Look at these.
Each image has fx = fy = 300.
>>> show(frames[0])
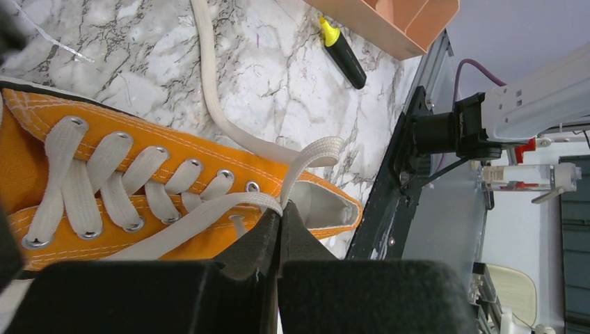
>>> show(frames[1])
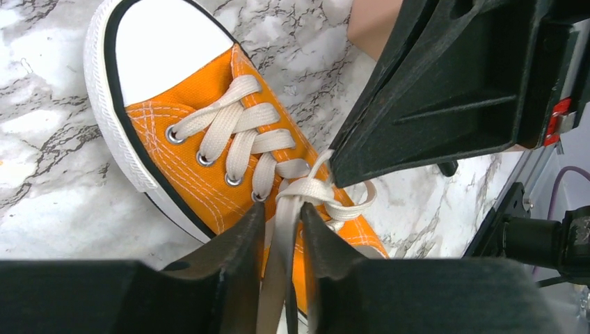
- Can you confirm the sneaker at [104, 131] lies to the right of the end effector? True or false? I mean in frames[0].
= False.
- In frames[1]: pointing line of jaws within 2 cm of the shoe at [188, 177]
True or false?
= False.
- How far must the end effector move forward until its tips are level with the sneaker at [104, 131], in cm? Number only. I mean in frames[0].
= 1.6
